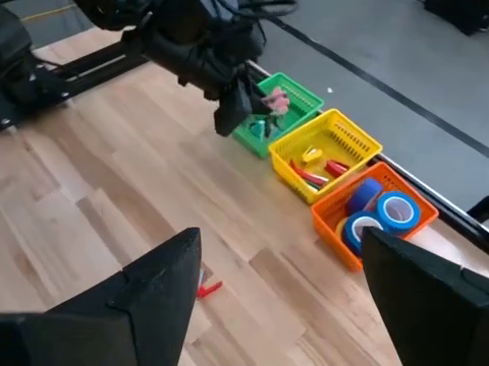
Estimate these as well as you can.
If the gripper moves 0.2 meters in the direction it points, is it still short of the orange basket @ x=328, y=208, or not? True or false?
True
hmm, the orange basket... left of my hand or right?
Right
